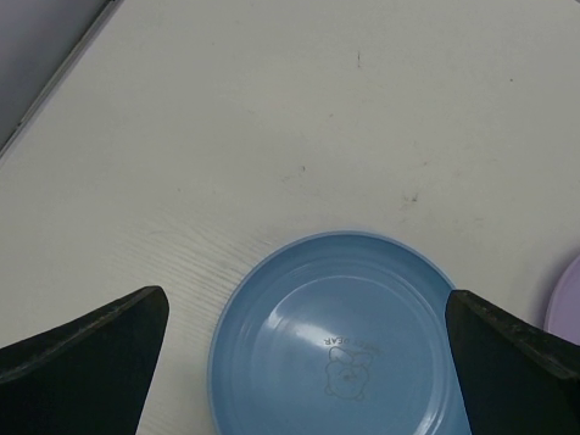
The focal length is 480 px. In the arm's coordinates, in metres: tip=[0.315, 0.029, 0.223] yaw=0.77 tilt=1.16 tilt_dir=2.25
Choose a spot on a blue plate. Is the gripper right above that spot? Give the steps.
Blue plate: pixel (338, 406)
Spot straight below the gripper: (255, 338)
Error right in the image ≈ 0.061 m
Error up in the image ≈ -0.046 m
Image right, in the arm's axes = (cos(yaw), sin(yaw)) = (cos(0.77), sin(0.77)) = (0.718, 0.696)
Image up, in the arm's axes = (-sin(yaw), cos(yaw)) = (-0.696, 0.718)
Move = error right × image right + error up × image up = 0.061 × (0.718, 0.696) + (-0.046) × (-0.696, 0.718) = (0.076, 0.009) m
New position = tip + move = (0.315, 0.029) + (0.076, 0.009) = (0.391, 0.038) m
Length of the move = √(0.076² + 0.009²) = 0.077 m
Lined up (within 0.02 m)? 0.077 ≥ 0.02, so no
